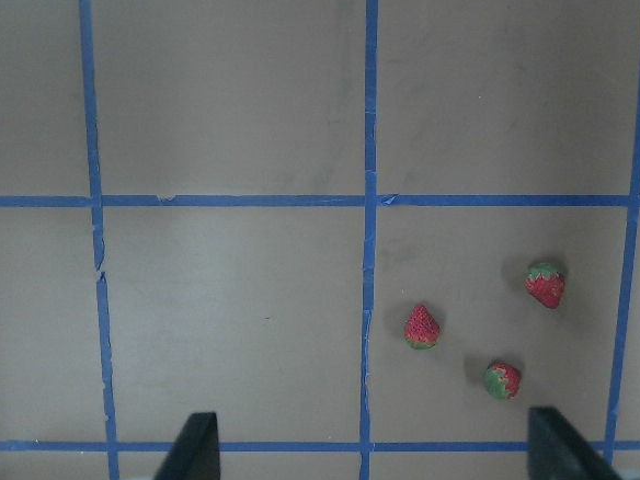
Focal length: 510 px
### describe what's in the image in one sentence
Three strawberries lie on a grey-beige surface marked off with blue tape, with dark gripper fingers at the bottom edge.

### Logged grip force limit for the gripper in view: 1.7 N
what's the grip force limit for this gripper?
The grip force limit is 1.7 N.

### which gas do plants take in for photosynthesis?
Carbon dioxide

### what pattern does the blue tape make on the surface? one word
Grid

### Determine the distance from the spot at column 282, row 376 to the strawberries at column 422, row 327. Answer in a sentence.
The real-world distance between the spot at column 282, row 376 and the strawberries at column 422, row 327 is approximately 5.5 inches.

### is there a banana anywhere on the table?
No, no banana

